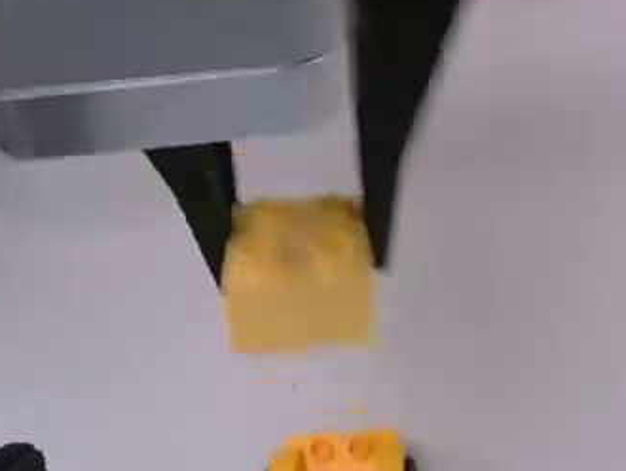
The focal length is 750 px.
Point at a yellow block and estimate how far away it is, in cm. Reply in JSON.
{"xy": [298, 257], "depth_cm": 16.8}
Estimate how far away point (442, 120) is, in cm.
41.2
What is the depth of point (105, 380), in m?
0.36
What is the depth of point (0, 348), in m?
0.38
